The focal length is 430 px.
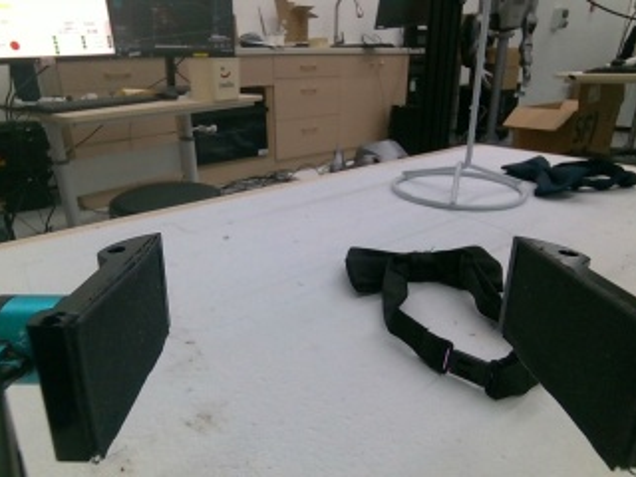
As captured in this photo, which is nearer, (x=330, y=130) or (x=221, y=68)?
(x=221, y=68)

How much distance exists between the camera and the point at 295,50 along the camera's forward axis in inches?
108.86

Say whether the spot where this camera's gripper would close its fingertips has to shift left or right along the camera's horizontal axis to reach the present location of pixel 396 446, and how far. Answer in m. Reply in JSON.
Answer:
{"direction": "right", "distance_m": 0.027}

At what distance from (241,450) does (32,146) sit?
2305 mm

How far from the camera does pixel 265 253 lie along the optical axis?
330 millimetres

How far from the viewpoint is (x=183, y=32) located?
1784 mm

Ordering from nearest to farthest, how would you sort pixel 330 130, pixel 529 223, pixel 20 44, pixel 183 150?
pixel 529 223 < pixel 20 44 < pixel 183 150 < pixel 330 130

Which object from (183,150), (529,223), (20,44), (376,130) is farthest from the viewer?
(376,130)

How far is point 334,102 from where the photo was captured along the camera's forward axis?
309.3cm

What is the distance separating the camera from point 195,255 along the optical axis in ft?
1.065

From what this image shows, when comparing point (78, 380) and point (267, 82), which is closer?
point (78, 380)

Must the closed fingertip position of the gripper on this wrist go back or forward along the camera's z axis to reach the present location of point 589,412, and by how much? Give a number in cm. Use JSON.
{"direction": "back", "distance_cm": 4.0}

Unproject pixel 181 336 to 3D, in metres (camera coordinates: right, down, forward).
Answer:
(-0.074, 0.053, 0.229)

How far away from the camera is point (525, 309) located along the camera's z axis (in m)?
0.093

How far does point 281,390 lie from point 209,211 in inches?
10.15

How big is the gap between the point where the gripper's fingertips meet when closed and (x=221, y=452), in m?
0.097

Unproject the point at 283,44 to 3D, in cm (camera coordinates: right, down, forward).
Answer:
(-23.6, -130.1, 287.8)

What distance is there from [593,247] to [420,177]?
0.741ft

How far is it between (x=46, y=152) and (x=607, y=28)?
390.8 centimetres

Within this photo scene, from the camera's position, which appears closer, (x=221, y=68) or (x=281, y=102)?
(x=221, y=68)

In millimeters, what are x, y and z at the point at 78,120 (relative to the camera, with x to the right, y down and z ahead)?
(-704, -348, 1221)

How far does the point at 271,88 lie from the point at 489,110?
1.645 meters

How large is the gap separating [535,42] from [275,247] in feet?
13.343

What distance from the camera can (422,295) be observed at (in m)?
0.271

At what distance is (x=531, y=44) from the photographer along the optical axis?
3.381 meters

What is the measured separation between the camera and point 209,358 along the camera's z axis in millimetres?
213

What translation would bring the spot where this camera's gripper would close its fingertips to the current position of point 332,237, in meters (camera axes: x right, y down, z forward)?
(0.009, -0.008, 0.244)
